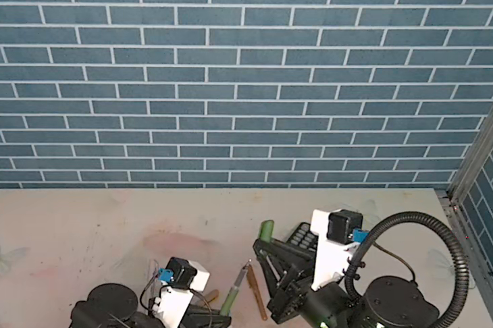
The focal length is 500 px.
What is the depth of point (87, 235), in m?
1.157
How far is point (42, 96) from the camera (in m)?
1.062
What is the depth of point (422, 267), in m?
1.107
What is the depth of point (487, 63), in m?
1.009
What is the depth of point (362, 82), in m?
1.037
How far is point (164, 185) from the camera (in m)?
1.269
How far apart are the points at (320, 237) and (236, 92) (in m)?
0.592
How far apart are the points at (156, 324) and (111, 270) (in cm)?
48.5
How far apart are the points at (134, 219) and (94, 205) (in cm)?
11.3
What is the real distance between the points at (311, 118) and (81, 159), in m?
0.546
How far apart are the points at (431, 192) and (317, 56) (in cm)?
50.8
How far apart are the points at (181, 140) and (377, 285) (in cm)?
74.9
